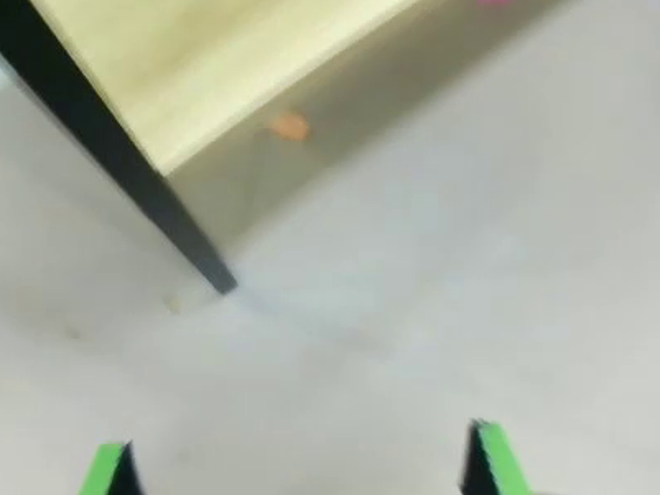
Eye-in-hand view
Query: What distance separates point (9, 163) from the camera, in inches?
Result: It's 13.0 in away.
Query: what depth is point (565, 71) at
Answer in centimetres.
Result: Point (565, 71) sits about 35.7 cm away.
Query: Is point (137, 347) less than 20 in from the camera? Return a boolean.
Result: True
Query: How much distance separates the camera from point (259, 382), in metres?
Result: Approximately 0.308 m.
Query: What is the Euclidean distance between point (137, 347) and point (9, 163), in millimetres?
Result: Roughly 145 mm.
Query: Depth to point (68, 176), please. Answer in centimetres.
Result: It's about 32.9 cm away.
